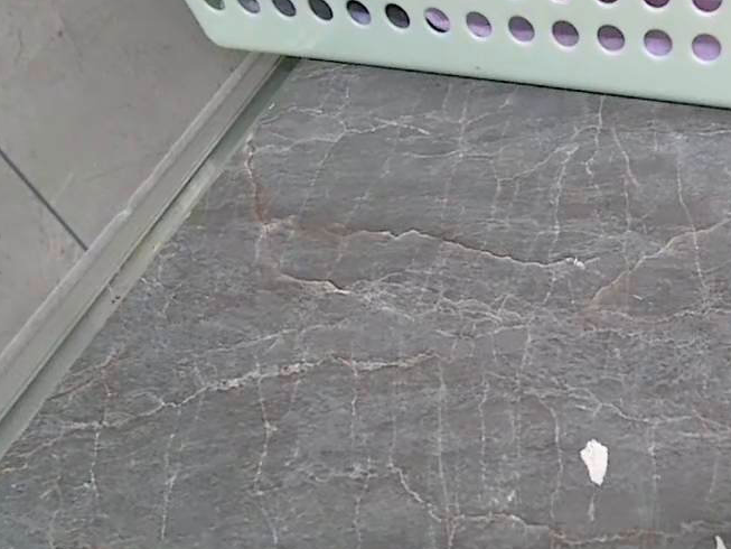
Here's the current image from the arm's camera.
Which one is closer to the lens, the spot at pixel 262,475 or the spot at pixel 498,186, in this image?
the spot at pixel 262,475

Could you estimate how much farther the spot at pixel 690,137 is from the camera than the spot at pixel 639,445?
5.4 centimetres, approximately.

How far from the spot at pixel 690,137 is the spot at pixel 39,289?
25.6 centimetres or so.

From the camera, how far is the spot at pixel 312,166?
The spot at pixel 312,166 sits about 26.4 centimetres away.

